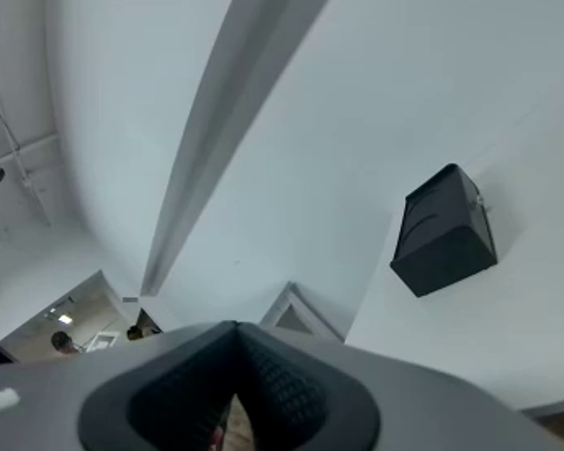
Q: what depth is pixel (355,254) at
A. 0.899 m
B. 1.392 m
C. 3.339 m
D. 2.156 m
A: A
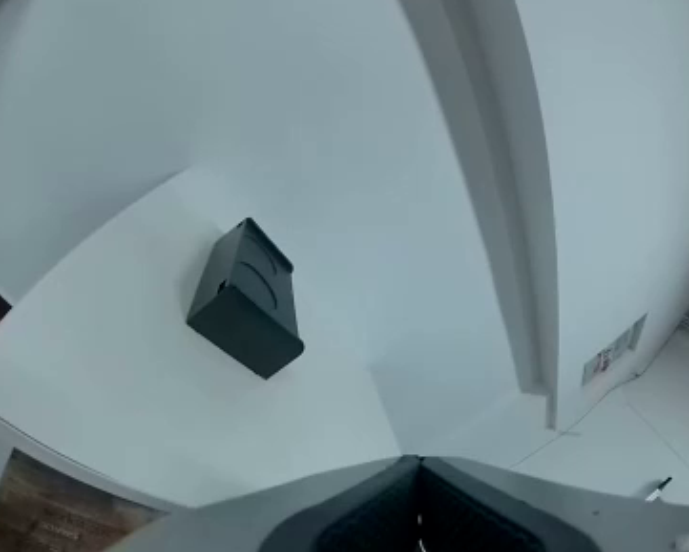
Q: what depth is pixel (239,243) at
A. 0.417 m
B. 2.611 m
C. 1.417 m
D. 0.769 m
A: A
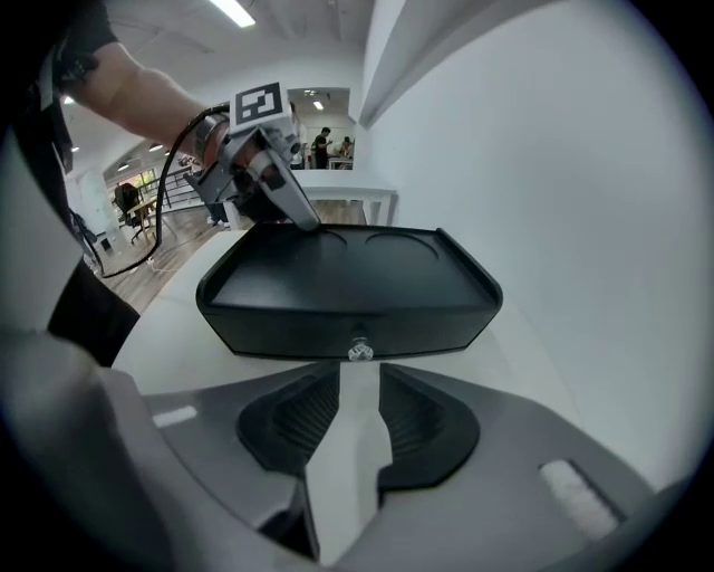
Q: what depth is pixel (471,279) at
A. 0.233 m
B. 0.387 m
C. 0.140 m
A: C
